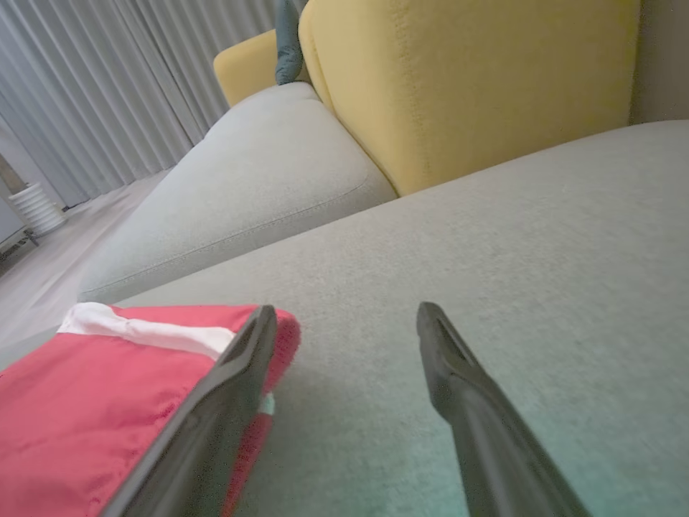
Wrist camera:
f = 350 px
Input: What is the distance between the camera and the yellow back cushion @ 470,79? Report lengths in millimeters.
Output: 416 millimeters
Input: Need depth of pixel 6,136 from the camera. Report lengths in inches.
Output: 121.1 inches
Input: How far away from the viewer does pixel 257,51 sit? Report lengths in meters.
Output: 2.379 meters
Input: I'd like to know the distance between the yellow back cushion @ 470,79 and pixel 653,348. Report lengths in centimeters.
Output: 36.4 centimeters
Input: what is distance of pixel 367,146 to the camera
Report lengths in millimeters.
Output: 747 millimeters
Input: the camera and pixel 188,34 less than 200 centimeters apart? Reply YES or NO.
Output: NO
